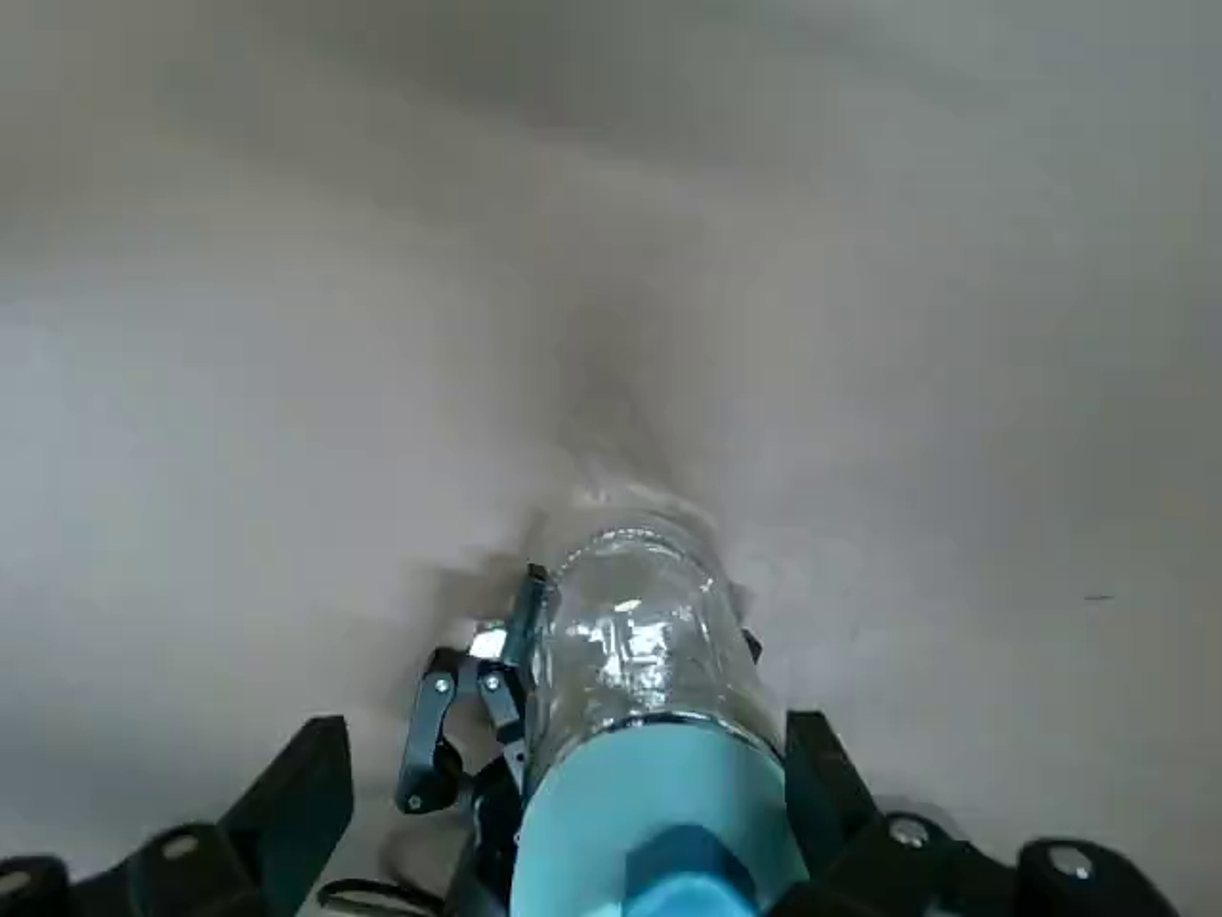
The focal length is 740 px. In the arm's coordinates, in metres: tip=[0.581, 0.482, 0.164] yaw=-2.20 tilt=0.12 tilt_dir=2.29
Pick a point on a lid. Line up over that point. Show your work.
Lid: pixel (650, 824)
Spot straight below the gripper: (603, 507)
Offset right in the picture: about 0.016 m
Offset up in the picture: about -0.008 m
Picture right, in the arm's axes = (cos(yaw), sin(yaw)) = (cos(-2.20), sin(-2.20)) = (-0.589, -0.808)
Picture up, in the arm's axes = (-sin(yaw), cos(yaw)) = (0.808, -0.589)
Move = offset right * picture right + offset up * picture up = 0.016 * (-0.589, -0.808) + (-0.008) * (0.808, -0.589) = (-0.016, -0.008) m
New position = tip + move = (0.581, 0.482) + (-0.016, -0.008) = (0.565, 0.474) m
Length of the move = sqrt((-0.016)^2 + (-0.008)^2) = 0.018 m
Lined up to begin with (within 0.02 m)? 0.018 < 0.02, so yes
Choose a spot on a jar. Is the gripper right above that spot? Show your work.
Jar: pixel (631, 640)
Spot straight below the gripper: (603, 507)
Offset right in the picture: about 0.012 m
Offset up in the picture: about -0.004 m
Picture right, in the arm's axes = (cos(yaw), sin(yaw)) = (cos(-2.20), sin(-2.20)) = (-0.589, -0.808)
Picture up, in the arm's axes = (-sin(yaw), cos(yaw)) = (0.808, -0.589)
Move = offset right * picture right + offset up * picture up = 0.012 * (-0.589, -0.808) + (-0.004) * (0.808, -0.589) = (-0.010, -0.007) m
New position = tip + move = (0.581, 0.482) + (-0.010, -0.007) = (0.571, 0.475) m
Length of the move = sqrt((-0.010)^2 + (-0.007)^2) = 0.012 m
Lined up (within 0.02 m)? 0.012 < 0.02, so yes
